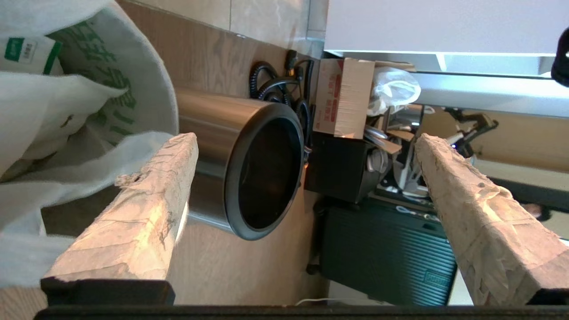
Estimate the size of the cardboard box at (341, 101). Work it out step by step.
Physical size: about 30.2 cm
Edges: (337, 136), (348, 58)
Size in pixels = sqrt((348 - 337)^2 + (136 - 58)^2) = 79 px
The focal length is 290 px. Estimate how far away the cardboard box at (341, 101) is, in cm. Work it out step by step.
Depth = focal length * physical size / size in pixels = 290 * 30.2 / 79 = 110.9 cm
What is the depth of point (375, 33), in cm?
88.8
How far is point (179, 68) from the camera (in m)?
0.614
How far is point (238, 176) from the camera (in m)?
0.364
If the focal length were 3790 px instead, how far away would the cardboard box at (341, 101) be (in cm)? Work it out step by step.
Depth = focal length * physical size / size in pixels = 3790 * 30.2 / 79 = 1448.8 cm
